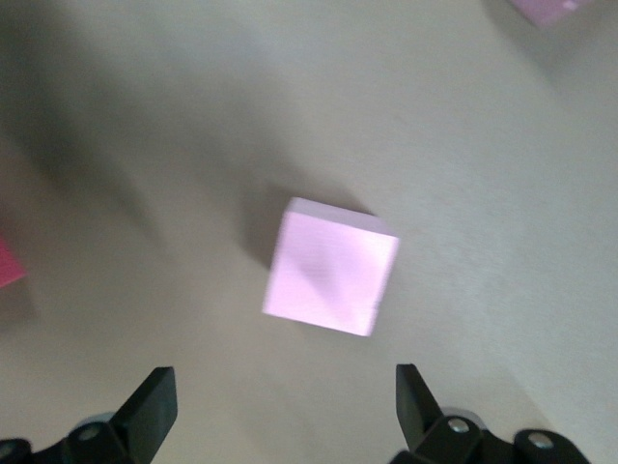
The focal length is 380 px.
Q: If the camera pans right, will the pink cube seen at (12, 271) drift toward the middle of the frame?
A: no
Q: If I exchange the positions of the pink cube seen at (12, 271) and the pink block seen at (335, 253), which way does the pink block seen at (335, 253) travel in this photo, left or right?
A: left
